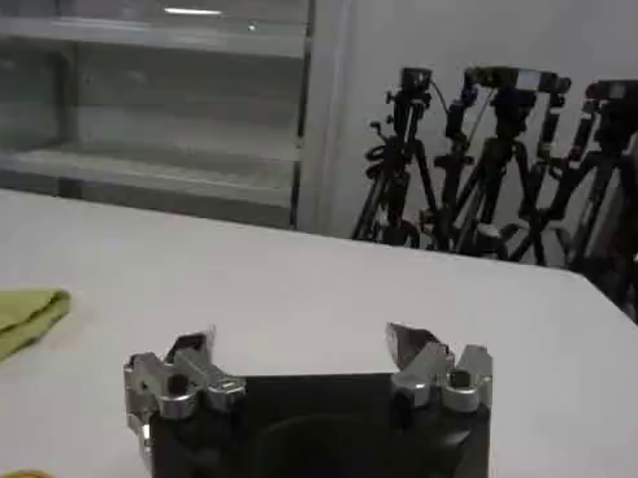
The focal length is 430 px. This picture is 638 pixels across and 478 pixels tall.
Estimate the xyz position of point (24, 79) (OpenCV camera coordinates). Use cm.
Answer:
(-93.4, -50.4, 130.9)

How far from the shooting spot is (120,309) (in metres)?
0.410

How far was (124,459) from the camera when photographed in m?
0.255

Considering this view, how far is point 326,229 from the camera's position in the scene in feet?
5.419

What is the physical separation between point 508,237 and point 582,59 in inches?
26.37

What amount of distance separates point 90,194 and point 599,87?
1656 millimetres

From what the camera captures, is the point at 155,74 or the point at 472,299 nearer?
the point at 472,299

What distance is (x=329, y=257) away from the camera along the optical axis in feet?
1.933

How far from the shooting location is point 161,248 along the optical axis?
1.832ft

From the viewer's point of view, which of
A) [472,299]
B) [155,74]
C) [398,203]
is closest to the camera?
[472,299]

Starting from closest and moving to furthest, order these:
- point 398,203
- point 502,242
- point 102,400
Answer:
point 102,400
point 398,203
point 502,242

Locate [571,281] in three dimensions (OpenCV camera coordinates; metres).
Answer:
(0.342, 0.058, 0.601)

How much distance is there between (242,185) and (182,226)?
50.7 centimetres

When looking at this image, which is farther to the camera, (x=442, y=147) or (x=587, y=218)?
(x=442, y=147)

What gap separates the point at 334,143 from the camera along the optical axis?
1551mm

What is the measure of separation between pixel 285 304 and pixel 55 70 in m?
1.449

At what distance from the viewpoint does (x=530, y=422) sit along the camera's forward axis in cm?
33.0

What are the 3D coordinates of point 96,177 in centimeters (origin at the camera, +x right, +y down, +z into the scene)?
(-61.7, -17.1, 115.9)

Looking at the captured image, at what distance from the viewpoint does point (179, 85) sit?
4.661 ft

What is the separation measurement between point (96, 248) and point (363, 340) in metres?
0.362

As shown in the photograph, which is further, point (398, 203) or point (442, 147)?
point (442, 147)

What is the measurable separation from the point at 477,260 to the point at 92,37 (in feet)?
3.429

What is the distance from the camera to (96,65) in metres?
1.442
